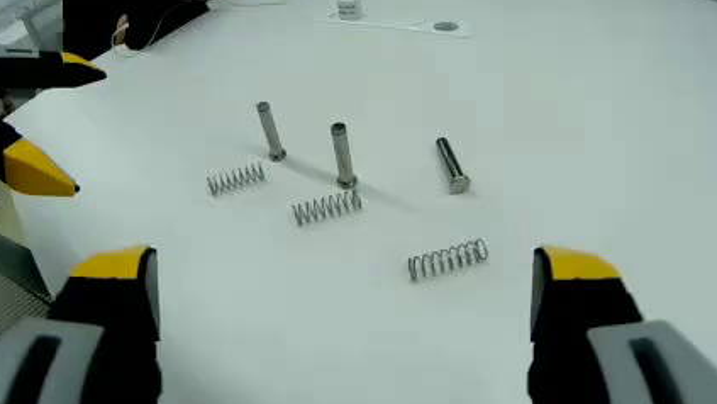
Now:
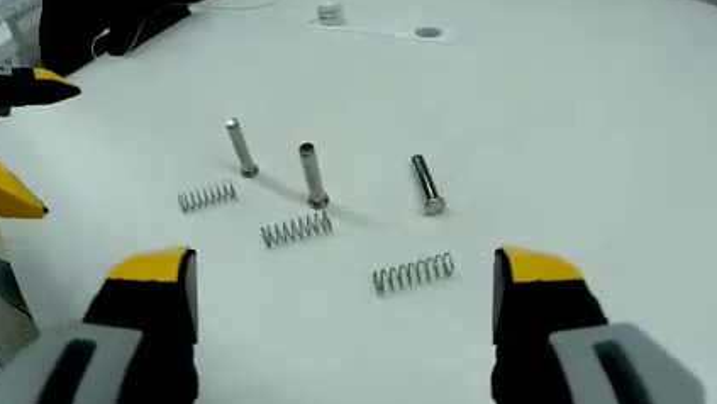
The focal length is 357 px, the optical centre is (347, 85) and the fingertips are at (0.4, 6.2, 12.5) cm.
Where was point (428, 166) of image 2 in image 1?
[452, 148]
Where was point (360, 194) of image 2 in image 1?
[386, 175]
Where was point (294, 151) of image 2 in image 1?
[327, 129]
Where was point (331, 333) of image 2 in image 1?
[365, 313]
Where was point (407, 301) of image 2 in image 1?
[440, 286]
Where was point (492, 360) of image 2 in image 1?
[529, 358]
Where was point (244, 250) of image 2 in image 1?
[275, 228]
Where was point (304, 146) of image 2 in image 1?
[336, 125]
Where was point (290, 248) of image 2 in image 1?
[321, 227]
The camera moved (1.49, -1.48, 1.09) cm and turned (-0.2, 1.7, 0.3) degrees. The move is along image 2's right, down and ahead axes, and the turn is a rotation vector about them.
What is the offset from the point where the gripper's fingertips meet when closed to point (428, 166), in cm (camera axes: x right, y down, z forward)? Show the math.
Same point in image 1: (452, 148)
Lens distortion: small
Without the rotation = (452, 148) rotated by (0.2, -1.7, -0.3) degrees = (441, 146)
Shift in y = 146 - 166 = -20 px
Pixels from centre = 146 - 85 = 61 px
Depth = (focal length · move down - pixels from centre · move ahead) / shift = (357 · (-1.48) - 61 · 1.09) / (-20) = (-528.36 - 66.49) / (-20) = -594.85 / (-20) = 29.7 cm
Right of the camera ≈ 7.0 cm
Down from the camera ≈ 7.0 cm
Offset = (right, down, depth) - fingertips = (7.0, 7.0, 29.7) - (0.4, 6.2, 12.5) = (6.6, 0.8, 17.2) cm
If I closed now, would that point be between the fingertips? no
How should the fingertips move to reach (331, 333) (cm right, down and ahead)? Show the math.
Same point in image 1: (365, 313)
Lens distortion: too large to triangulate
Depth ≈ 17.9 cm
Right of the camera ≈ -1.0 cm
Down from the camera ≈ 15.1 cm
Offset = (right, down, depth) - fingertips = (-1.0, 15.1, 17.9) - (0.4, 6.2, 12.5) = (-1.4, 8.9, 5.4) cm
If I closed now, would that point be between the fingertips? no
